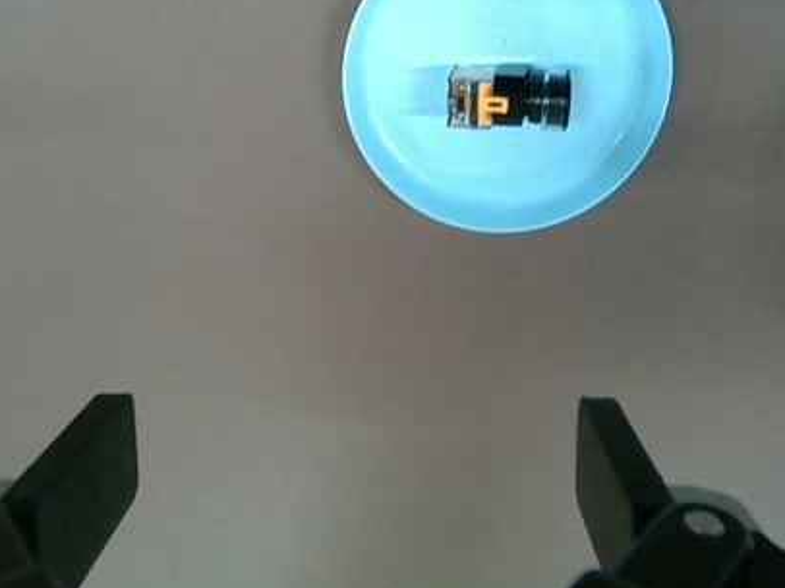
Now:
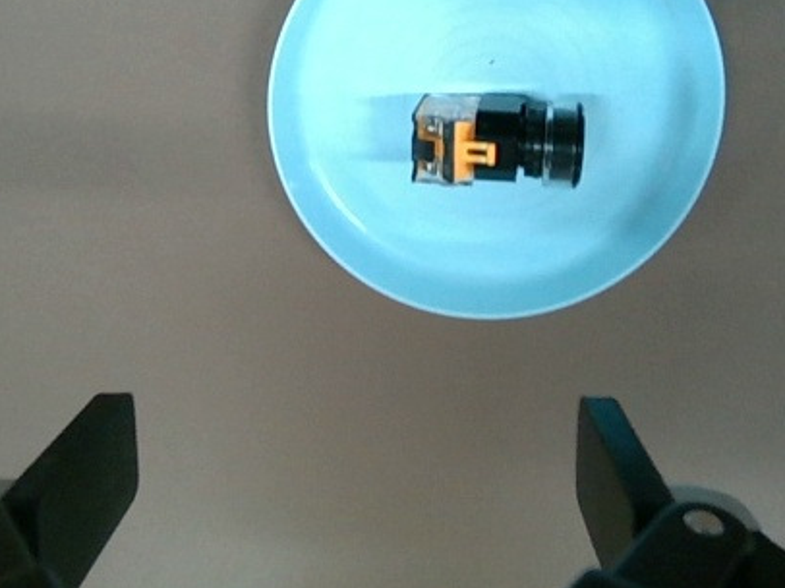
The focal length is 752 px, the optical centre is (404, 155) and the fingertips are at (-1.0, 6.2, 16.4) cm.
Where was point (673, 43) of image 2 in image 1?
[635, 28]
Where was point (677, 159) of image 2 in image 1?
[639, 112]
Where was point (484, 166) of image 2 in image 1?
[499, 115]
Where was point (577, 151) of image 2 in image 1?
[565, 104]
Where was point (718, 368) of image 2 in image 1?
[676, 274]
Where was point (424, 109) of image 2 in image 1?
[456, 74]
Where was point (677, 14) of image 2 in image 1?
[638, 7]
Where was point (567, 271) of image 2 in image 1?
[560, 196]
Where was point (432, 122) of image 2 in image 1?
[462, 83]
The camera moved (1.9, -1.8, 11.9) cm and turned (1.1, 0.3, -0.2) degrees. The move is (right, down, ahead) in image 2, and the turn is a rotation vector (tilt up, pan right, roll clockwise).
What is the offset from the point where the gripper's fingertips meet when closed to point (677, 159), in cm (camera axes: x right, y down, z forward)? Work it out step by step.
Same point in image 1: (639, 112)
Lens distortion: small
With the camera's turn undone = (639, 112) rotated by (-1.1, -0.3, 0.2) degrees = (635, 127)
Disparity in x = 635 - 677 = -42 px
Pixels from centre = 635 - 404 = 231 px
Depth = (focal length × move right - pixels from centre × move ahead) / disparity = (752 × 1.9 - 231 × 11.9) / (-42) = (1428.8 - 2748.9) / (-42) = -1320.1 / (-42) = 31.4 cm
Right of the camera = (x - centre x) × depth / focal length = (677 - 404) × 31.4 / 752 = 11.4 cm
Down from the camera = (y - centre y) × depth / focal length = (159 - 155) × 31.4 / 752 = 0.2 cm
From the fingertips = (right, down, depth) - fingertips = (11.4, 0.2, 31.4) - (-1.0, 6.2, 16.4) = (12.4, -6.0, 15.0) cm
Between the fingers? no
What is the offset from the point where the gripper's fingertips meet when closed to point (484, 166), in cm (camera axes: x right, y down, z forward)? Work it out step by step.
Same point in image 1: (499, 115)
Lens distortion: small
With the camera's turn undone = (499, 115) rotated by (-1.1, -0.3, 0.2) degrees = (495, 130)
Disparity in y = 130 - 166 = -36 px
Pixels from centre = 130 - 155 = -25 px
Depth = (focal length × move down - pixels from centre × move ahead) / disparity = (752 × (-1.8) - (-25) × 11.9) / (-36) = (-1353.6 - (-297.5)) / (-36) = -1056.1 / (-36) = 29.3 cm
Right of the camera = (x - centre x) × depth / focal length = (484 - 404) × 29.3 / 752 = 3.1 cm
Down from the camera = (y - centre y) × depth / focal length = (166 - 155) × 29.3 / 752 = 0.4 cm
From the fingertips = (right, down, depth) - fingertips = (3.1, 0.4, 29.3) - (-1.0, 6.2, 16.4) = (4.1, -5.8, 12.9) cm
Between the fingers? no
